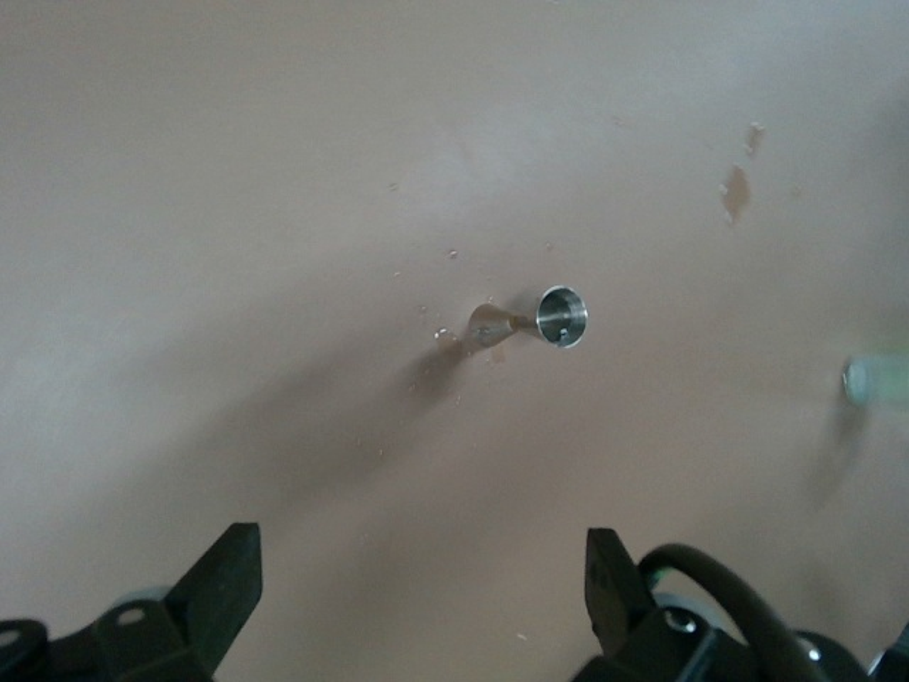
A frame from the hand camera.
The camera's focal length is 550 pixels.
> Which way is the jigger from the gripper, left or right?
right
> find the forward offset of the jigger from the fingertips along the gripper's axis
11.2 inches
> Figure out if the end effector must move up or down in its own image frame to point at the jigger.
up
